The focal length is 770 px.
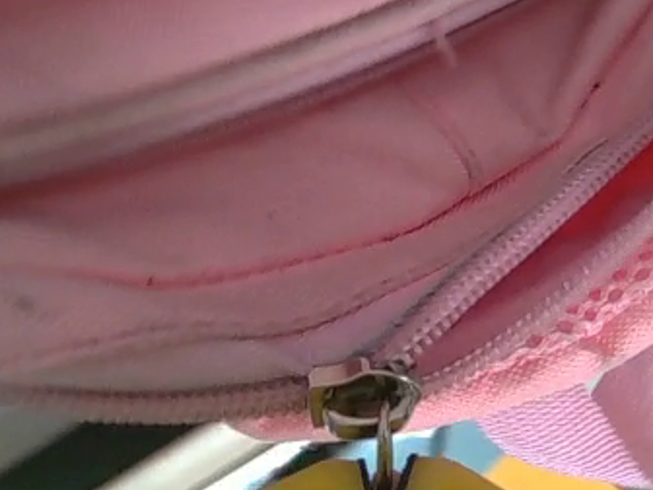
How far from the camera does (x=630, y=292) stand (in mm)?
109

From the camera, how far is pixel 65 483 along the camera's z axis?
0.178 m

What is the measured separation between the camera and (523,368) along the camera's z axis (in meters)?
0.108

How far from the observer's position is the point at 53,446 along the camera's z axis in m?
0.189

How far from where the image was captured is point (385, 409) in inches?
3.71

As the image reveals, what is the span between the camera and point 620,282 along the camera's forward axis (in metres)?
0.109

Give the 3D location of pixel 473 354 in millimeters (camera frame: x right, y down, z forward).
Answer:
(20, 15, 101)

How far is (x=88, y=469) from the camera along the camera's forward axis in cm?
17.7

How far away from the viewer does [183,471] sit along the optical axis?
168 mm

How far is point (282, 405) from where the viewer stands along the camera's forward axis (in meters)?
0.102
